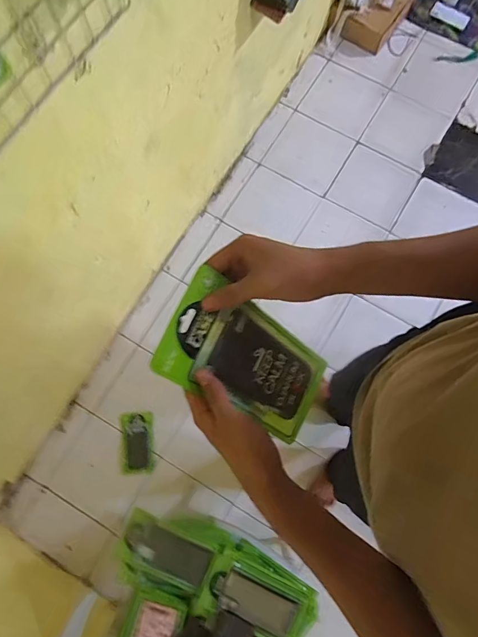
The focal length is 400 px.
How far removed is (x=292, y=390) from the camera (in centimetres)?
44.7

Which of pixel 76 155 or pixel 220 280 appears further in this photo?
pixel 76 155

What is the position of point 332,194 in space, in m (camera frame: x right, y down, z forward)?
(0.370, -0.482, 1.651)

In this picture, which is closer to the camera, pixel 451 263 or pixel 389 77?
pixel 451 263

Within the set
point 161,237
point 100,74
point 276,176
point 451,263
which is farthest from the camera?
point 276,176

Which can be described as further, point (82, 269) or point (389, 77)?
point (389, 77)

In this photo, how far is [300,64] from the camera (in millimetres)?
1777

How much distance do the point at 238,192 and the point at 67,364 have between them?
0.913 metres

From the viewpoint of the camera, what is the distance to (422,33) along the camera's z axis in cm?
183.8

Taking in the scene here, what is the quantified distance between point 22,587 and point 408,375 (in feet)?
3.710

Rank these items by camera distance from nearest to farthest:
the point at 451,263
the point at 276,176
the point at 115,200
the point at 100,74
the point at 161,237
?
the point at 451,263
the point at 100,74
the point at 115,200
the point at 161,237
the point at 276,176

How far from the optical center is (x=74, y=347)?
4.268 ft

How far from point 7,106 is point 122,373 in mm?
948

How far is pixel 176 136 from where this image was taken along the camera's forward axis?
3.839 ft

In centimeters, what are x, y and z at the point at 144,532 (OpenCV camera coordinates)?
(-20.1, 45.4, 80.8)

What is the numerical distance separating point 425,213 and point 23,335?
58.03 inches

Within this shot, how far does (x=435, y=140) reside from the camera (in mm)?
1725

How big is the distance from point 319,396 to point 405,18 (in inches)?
65.67

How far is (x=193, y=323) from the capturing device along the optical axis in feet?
1.242

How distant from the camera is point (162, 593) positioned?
789 mm

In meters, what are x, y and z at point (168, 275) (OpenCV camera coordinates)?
(-0.263, -0.152, 1.516)

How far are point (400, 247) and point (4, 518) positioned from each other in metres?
1.471

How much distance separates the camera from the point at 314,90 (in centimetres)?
175.7
